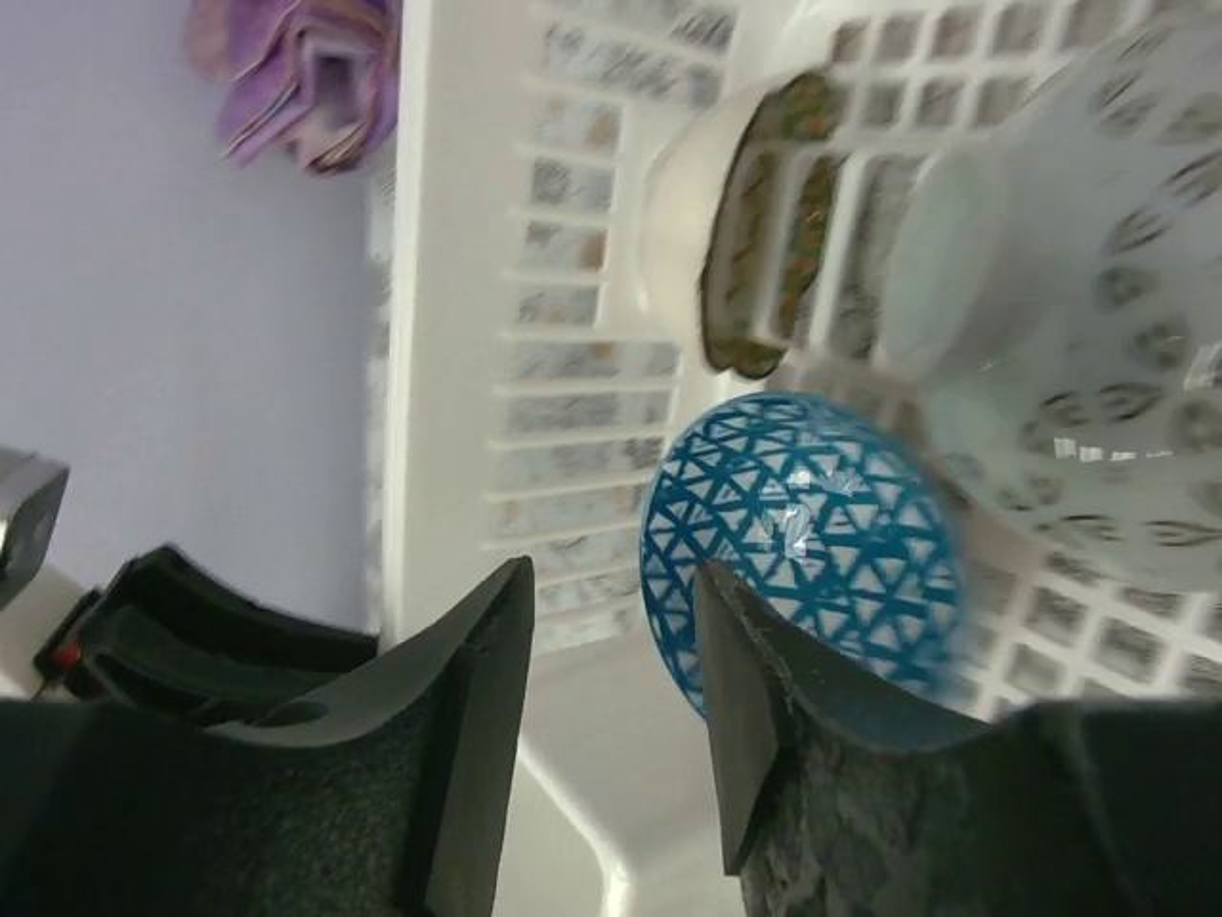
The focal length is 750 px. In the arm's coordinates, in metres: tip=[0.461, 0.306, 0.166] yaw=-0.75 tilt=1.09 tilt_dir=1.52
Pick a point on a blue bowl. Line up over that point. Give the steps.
Blue bowl: pixel (787, 488)
Going straight down, the gripper lands at: (846, 512)
Offset right in the picture ≈ -0.018 m
Offset up in the picture ≈ 0.005 m
Picture right, in the arm's axes = (cos(yaw), sin(yaw)) = (cos(-0.75), sin(-0.75)) = (0.732, -0.682)
Picture up, in the arm's axes = (-sin(yaw), cos(yaw)) = (0.682, 0.732)
Move = offset right × picture right + offset up × picture up = -0.018 × (0.732, -0.682) + 0.005 × (0.682, 0.732) = (-0.010, 0.016) m
Goal = tip + move = (0.461, 0.306) + (-0.010, 0.016) = (0.451, 0.322) m
Length of the move = √((-0.010)² + 0.016²) = 0.019 m
Lined up already (within 0.02 m)? 0.019 < 0.02, so yes
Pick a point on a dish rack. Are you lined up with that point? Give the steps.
Dish rack: pixel (531, 396)
Going straight down, the gripper lands at: (846, 512)
Offset right in the picture ≈ -0.109 m
Offset up in the picture ≈ 0.029 m
Picture right, in the arm's axes = (cos(yaw), sin(yaw)) = (cos(-0.75), sin(-0.75)) = (0.732, -0.682)
Picture up, in the arm's axes = (-sin(yaw), cos(yaw)) = (0.682, 0.732)
Move = offset right × picture right + offset up × picture up = -0.109 × (0.732, -0.682) + 0.029 × (0.682, 0.732) = (-0.060, 0.096) m
Goal = tip + move = (0.461, 0.306) + (-0.060, 0.096) = (0.401, 0.402) m
Length of the move = √((-0.060)² + 0.096²) = 0.113 m
Lined up (within 0.02 m)? 0.113 ≥ 0.02, so no
